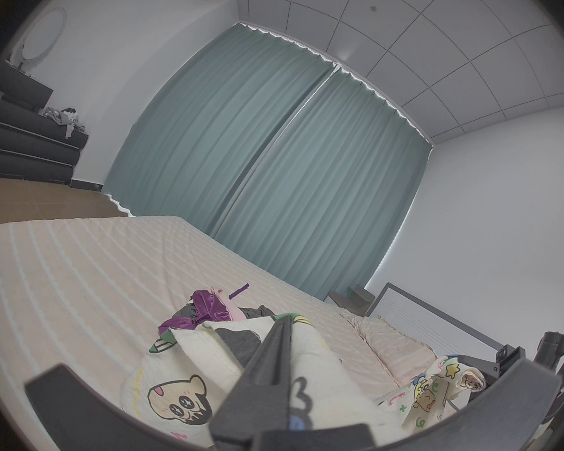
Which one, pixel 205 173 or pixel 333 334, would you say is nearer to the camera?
pixel 333 334

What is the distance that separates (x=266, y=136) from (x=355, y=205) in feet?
3.747

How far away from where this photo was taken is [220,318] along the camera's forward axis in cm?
40.4

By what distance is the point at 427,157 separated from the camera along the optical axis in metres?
1.691

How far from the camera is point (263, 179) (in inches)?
60.69

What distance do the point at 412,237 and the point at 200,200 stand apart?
2.184 metres

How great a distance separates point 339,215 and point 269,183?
764 millimetres

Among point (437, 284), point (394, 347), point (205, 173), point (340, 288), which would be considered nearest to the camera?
point (394, 347)

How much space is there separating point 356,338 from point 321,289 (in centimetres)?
82.9

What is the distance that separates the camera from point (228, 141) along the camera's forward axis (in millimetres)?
1512

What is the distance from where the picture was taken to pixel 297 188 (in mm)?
1578

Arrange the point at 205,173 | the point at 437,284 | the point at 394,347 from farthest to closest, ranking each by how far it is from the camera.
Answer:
1. the point at 205,173
2. the point at 437,284
3. the point at 394,347

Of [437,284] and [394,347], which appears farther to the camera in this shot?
[437,284]

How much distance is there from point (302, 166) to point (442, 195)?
150.9 cm

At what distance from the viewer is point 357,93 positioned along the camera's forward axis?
1574 millimetres

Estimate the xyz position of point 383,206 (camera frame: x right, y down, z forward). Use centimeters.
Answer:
(113.3, -22.8, 167.4)

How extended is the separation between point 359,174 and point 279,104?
1.117 metres

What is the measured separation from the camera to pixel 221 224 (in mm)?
1517

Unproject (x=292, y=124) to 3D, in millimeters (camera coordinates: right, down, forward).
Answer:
(100, -1017, 1525)

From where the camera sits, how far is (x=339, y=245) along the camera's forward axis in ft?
5.432

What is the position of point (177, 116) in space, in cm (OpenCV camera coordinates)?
(-113.4, -117.3, 144.5)

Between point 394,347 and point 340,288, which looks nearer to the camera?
point 394,347

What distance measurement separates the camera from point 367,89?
158.0 centimetres
